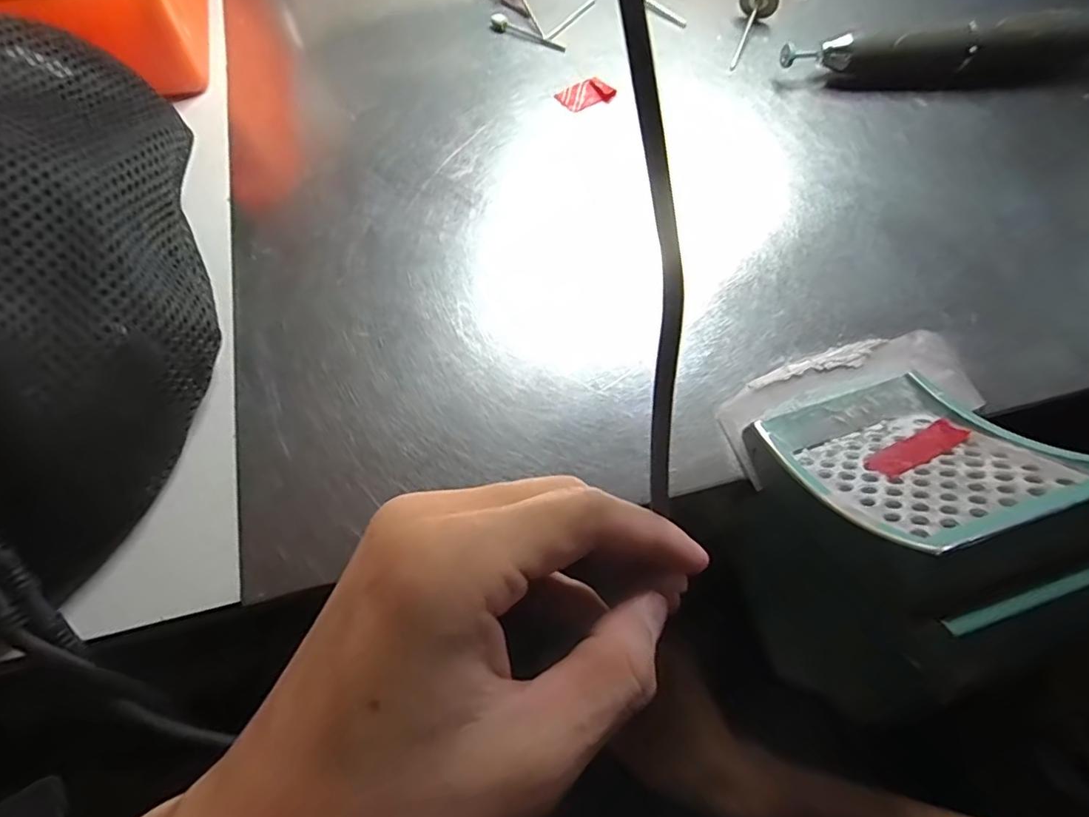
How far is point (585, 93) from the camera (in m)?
0.29
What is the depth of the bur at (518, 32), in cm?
31.2
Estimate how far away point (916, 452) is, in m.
0.20
